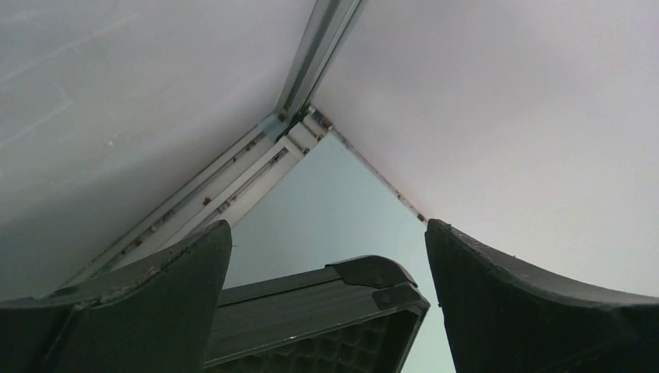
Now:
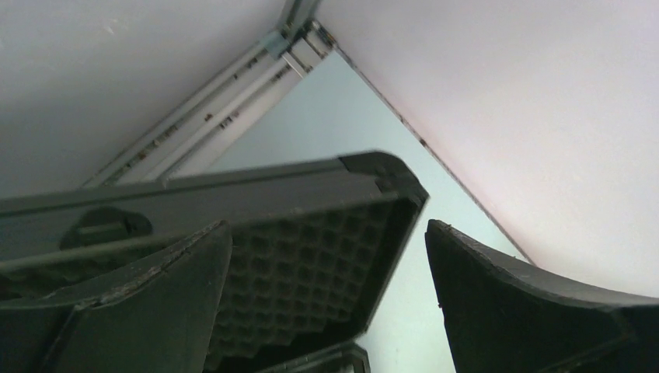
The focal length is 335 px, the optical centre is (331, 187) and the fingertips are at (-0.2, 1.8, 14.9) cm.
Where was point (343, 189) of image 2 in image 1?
[340, 308]
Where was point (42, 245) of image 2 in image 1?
out of view
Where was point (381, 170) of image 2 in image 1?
[377, 281]
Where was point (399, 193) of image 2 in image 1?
[398, 307]
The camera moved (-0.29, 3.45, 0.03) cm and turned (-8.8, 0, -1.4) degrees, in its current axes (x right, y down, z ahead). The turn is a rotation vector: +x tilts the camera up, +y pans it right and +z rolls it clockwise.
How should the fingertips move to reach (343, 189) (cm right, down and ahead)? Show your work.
Match in image 1: (340, 308)
Lens distortion: small
Without the rotation = (340, 308) rotated by (8.8, 0, 1.4) degrees = (337, 253)
Shift in y = 253 - 189 = 64 px
Pixels from centre = 253 - 187 = 66 px
Depth = (focal length × move down - pixels from centre × move ahead) / shift = (335 × 3.45 - 66 × 0.03) / 64 = (1155.75 - 1.98) / 64 = 1153.77 / 64 = 18.0 cm
Right of the camera = (x - centre x) × depth / focal length = (343 - 331) × 18.0 / 335 = 0.6 cm
Down from the camera = (y - centre y) × depth / focal length = (189 - 187) × 18.0 / 335 = 0.1 cm
Offset = (right, down, depth) - fingertips = (0.6, 0.1, 18.0) - (-0.2, 1.8, 14.9) = (0.8, -1.7, 3.1) cm
Between the fingers? no
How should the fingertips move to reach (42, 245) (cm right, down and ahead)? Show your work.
Match in image 1: out of view, so can't triangulate
Estimated depth ≈ 13.4 cm
Right of the camera = (x - centre x) × depth / focal length = (42 - 331) × 13.4 / 335 = -11.6 cm
Down from the camera = (y - centre y) × depth / focal length = (245 - 187) × 13.4 / 335 = 2.3 cm
Offset = (right, down, depth) - fingertips = (-11.6, 2.3, 13.4) - (-0.2, 1.8, 14.9) = (-11.4, 0.5, -1.5) cm
Between the fingers? no
